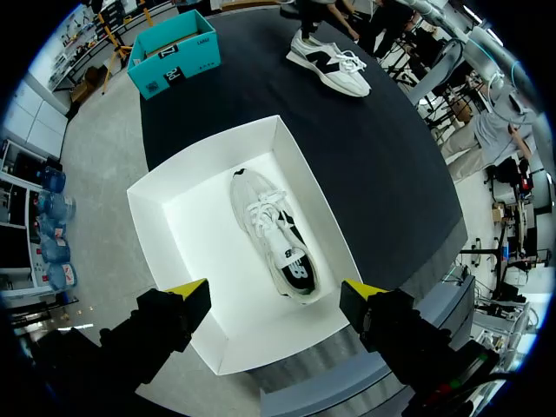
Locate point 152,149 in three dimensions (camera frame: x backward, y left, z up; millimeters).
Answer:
(-403, 343, 174)

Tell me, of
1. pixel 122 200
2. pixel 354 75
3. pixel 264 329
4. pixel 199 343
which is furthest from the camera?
pixel 122 200

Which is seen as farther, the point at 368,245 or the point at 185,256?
the point at 368,245

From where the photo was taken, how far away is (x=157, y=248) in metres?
0.28

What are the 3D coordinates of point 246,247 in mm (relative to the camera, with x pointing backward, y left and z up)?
(-391, 65, -75)

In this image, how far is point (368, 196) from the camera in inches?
17.16

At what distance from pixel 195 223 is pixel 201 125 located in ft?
0.85

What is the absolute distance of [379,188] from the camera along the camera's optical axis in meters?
0.44

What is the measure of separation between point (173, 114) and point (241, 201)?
0.37 metres

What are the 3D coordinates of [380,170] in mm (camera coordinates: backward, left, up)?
(-450, -292, 118)

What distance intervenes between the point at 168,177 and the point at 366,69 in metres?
0.81

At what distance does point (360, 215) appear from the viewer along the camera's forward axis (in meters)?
0.43

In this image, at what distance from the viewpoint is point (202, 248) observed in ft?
1.25

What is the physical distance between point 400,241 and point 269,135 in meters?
0.44

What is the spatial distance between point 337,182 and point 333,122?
0.594ft

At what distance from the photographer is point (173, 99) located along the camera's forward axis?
0.43 metres

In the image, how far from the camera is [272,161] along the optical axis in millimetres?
421

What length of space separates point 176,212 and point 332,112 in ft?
1.63

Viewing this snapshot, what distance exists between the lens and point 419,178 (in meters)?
0.47

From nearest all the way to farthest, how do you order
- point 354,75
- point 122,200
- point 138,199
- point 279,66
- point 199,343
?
point 199,343, point 138,199, point 354,75, point 279,66, point 122,200

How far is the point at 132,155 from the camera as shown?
1145 millimetres

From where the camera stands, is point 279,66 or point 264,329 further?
point 279,66

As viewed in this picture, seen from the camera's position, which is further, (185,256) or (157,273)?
(185,256)
